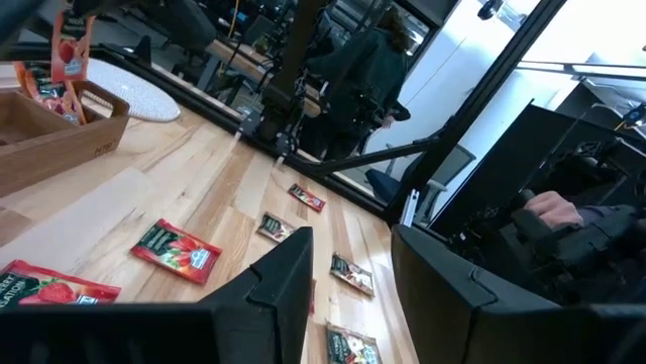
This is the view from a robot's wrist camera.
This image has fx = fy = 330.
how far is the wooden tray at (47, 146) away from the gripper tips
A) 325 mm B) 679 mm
A
